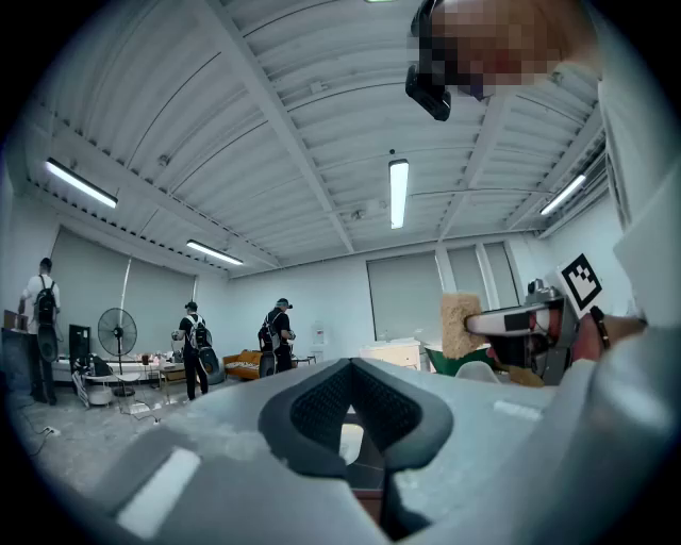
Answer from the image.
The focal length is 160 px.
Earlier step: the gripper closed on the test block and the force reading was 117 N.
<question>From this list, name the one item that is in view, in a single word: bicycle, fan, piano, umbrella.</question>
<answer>Fan</answer>
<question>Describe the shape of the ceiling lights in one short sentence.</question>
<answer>The ceiling lights are long, narrow rectangles.</answer>
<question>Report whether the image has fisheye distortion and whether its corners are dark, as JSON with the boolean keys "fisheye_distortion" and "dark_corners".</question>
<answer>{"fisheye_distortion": true, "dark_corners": true}</answer>
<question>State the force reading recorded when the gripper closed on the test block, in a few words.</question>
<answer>It was 117 N.</answer>
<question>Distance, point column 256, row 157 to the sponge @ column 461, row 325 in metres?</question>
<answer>1.88 m</answer>
